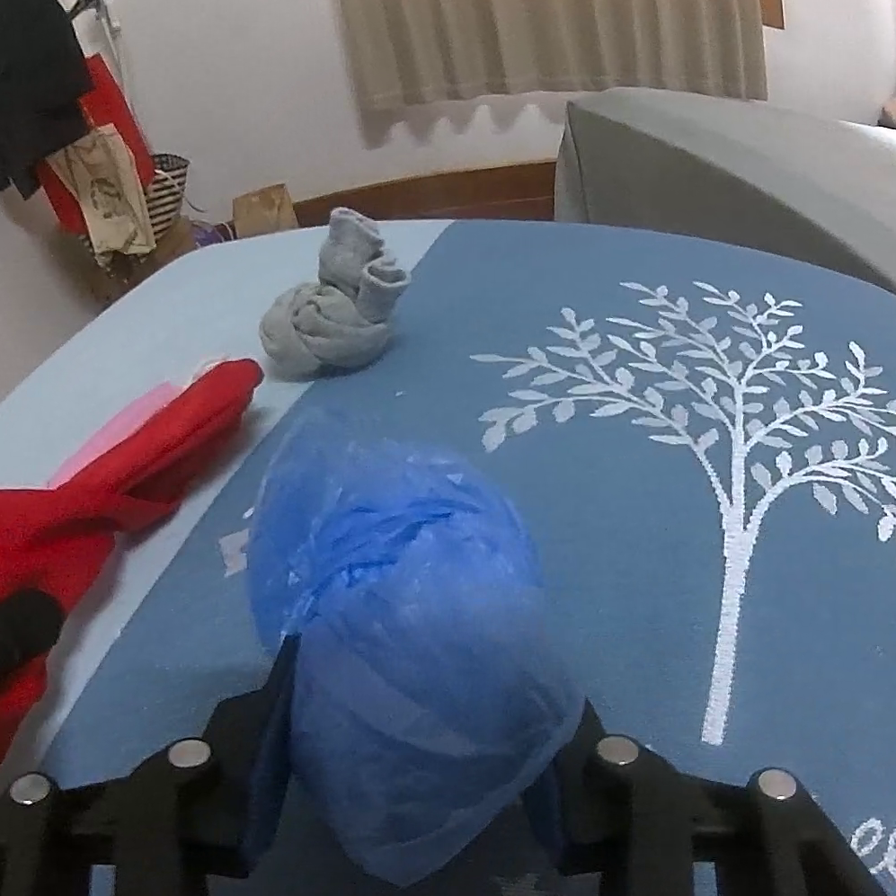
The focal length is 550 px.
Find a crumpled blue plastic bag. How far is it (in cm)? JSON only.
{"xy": [402, 560], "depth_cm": 10.9}
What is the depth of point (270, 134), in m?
1.63
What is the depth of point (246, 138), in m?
1.63
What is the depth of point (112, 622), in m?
0.16
